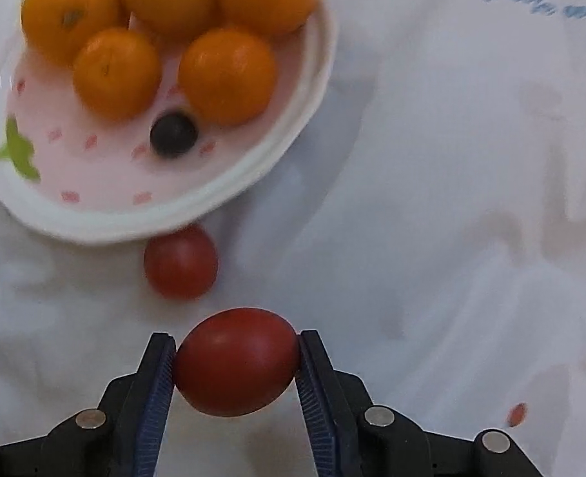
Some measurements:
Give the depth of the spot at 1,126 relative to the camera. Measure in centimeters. Approx. 17.0 cm
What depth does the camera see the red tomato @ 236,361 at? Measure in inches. Approx. 4.1 in
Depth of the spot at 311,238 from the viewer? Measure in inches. Approx. 6.1 in
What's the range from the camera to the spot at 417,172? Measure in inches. Approx. 6.0 in
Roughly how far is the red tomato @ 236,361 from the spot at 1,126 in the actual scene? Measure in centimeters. Approx. 18.6 cm
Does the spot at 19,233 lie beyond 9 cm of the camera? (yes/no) Yes
